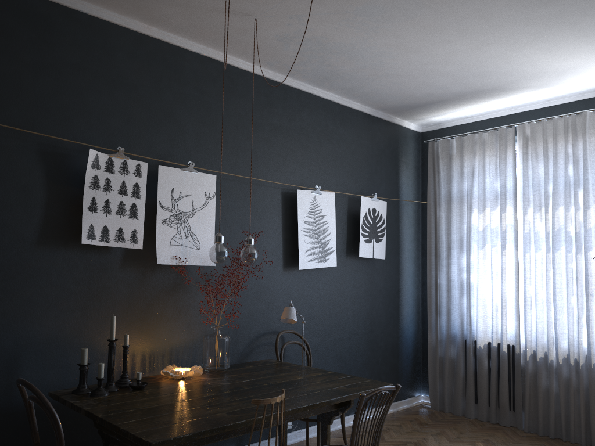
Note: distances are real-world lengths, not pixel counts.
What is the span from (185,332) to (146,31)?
204 cm

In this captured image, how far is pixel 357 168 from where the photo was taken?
4.94 metres

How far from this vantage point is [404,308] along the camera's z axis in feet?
17.7

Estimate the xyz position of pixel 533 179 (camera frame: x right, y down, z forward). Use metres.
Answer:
(2.11, -0.46, 4.62)

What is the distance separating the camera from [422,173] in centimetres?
570

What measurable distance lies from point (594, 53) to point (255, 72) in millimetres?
2503

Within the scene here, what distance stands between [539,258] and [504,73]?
1.63 metres

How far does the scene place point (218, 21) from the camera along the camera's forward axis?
334cm

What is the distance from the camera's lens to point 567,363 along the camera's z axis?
4.37m

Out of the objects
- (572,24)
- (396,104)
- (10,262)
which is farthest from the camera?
(396,104)

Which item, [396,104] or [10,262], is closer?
[10,262]

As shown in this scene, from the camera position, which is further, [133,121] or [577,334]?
[577,334]

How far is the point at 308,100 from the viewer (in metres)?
4.50

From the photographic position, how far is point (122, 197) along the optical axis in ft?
10.4

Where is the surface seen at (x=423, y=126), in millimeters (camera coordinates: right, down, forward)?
(1395, -1159, 5687)

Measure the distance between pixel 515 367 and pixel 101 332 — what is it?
3.57 metres

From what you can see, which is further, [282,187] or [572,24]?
[282,187]

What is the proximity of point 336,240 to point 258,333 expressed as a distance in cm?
118

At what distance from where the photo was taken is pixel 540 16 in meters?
3.21

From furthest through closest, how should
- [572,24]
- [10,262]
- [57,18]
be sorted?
[572,24] → [57,18] → [10,262]

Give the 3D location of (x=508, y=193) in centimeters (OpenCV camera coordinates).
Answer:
(199, -36, 485)

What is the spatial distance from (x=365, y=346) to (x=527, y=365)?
143cm

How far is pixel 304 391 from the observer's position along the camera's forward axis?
9.46 ft
